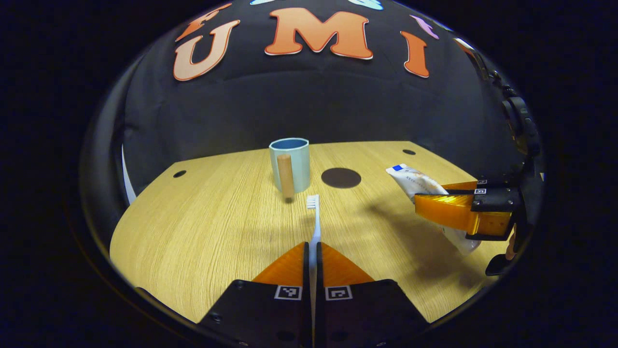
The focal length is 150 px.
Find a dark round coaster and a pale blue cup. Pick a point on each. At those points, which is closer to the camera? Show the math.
Dark round coaster: at (341, 177), depth: about 39.1 cm
Pale blue cup: at (296, 163), depth: about 30.2 cm
Depths: 30.2 < 39.1
Closer to the camera: pale blue cup
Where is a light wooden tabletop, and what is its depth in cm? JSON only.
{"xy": [217, 226], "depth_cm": 25.4}
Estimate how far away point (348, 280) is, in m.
0.075
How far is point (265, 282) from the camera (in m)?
0.071
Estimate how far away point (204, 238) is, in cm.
22.5
